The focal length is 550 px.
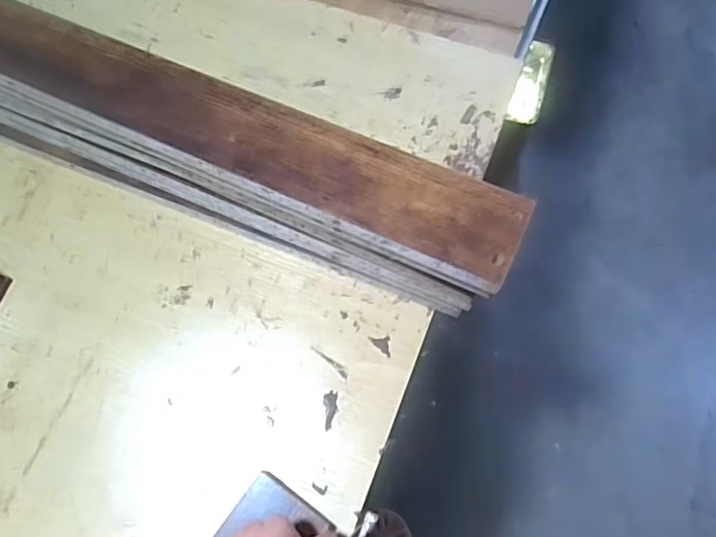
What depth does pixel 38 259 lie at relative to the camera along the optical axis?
0.46 m

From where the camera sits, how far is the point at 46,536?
0.39 meters

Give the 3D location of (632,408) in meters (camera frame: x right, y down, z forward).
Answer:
(0.628, 0.321, 1.284)

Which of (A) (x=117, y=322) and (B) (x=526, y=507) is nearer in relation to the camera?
(A) (x=117, y=322)

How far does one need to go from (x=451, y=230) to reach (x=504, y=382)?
993mm

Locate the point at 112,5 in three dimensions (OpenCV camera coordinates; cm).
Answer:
(-25.3, -27.1, 55.9)

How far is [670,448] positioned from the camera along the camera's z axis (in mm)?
1267

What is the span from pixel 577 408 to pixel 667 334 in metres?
0.31

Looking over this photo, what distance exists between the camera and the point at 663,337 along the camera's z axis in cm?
134.4

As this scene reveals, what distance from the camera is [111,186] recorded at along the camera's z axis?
484mm

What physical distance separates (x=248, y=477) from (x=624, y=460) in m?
1.11

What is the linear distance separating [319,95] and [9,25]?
0.823 feet

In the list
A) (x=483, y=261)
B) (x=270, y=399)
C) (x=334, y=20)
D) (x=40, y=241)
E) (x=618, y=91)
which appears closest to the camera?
(x=483, y=261)

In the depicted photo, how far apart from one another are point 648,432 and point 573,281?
37.8 centimetres

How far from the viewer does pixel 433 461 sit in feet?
4.09

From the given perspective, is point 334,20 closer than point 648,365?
Yes

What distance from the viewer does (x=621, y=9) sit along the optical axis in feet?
5.30

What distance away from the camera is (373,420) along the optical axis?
41.3cm

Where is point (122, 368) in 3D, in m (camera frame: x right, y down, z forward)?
(-0.185, 0.079, 0.427)

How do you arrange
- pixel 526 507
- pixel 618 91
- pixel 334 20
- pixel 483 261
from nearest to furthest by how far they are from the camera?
pixel 483 261
pixel 334 20
pixel 526 507
pixel 618 91

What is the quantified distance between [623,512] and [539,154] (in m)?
0.86

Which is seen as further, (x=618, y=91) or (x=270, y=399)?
(x=618, y=91)

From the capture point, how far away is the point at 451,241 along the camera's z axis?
32.7cm
